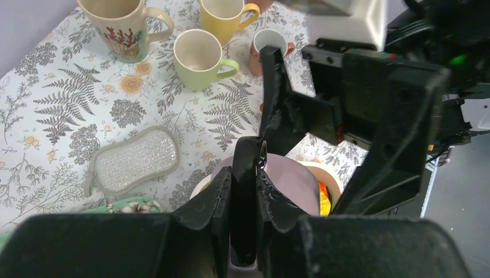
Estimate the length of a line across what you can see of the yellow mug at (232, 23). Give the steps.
True size ≈ 10.5 cm
Endpoints: (200, 23), (251, 23)
Apparent size = 251 − 200 = 51 px
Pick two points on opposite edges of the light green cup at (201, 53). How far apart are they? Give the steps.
True size ≈ 9.6 cm
Endpoints: (190, 29), (213, 81)
Apparent size = √((213 − 190)² + (81 − 29)²) = 57 px
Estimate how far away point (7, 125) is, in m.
0.42
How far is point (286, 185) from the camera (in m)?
0.16
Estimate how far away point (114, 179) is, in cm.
42.3
